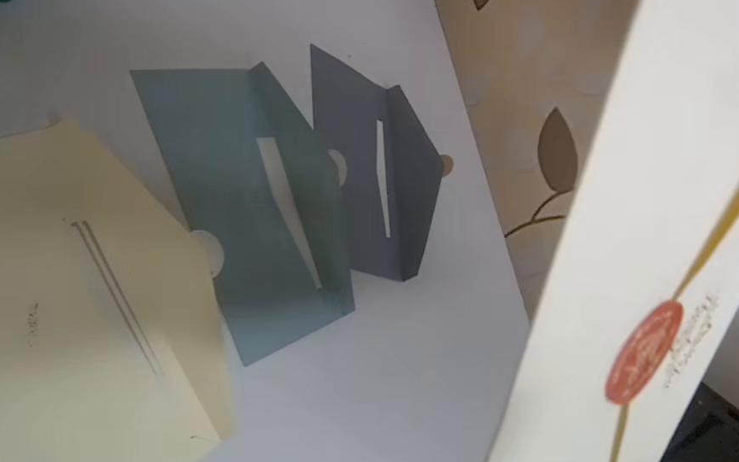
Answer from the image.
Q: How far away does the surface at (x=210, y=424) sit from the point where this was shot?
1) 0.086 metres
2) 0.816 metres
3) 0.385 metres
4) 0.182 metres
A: 3
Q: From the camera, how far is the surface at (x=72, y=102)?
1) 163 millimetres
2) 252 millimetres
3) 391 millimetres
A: 3
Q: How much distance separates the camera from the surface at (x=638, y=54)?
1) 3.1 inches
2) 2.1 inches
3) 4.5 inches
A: 1
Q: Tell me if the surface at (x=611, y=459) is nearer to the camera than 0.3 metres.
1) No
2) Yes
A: 2
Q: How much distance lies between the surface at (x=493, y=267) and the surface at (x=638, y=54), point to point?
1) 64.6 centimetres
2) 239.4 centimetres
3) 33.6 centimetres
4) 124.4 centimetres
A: 1
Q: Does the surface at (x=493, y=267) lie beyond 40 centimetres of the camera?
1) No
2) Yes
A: 2
